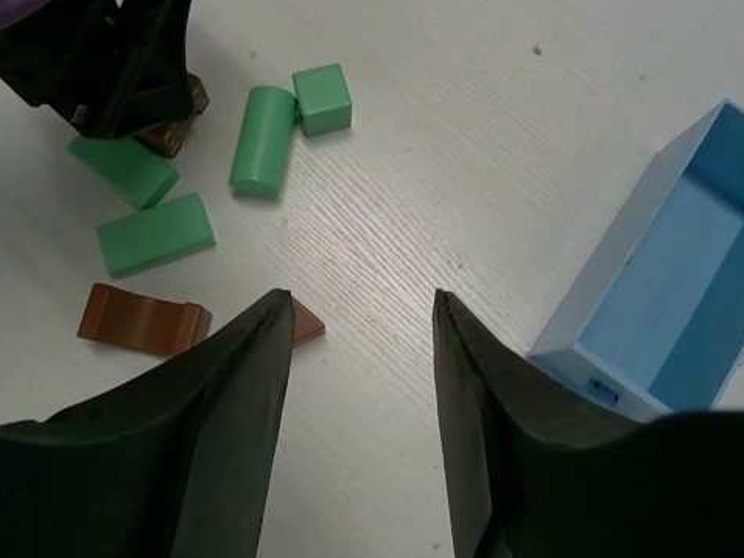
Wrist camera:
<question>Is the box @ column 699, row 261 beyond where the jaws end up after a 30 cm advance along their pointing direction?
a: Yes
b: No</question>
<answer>b: No</answer>
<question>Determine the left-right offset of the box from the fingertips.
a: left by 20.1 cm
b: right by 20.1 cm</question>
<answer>b: right by 20.1 cm</answer>
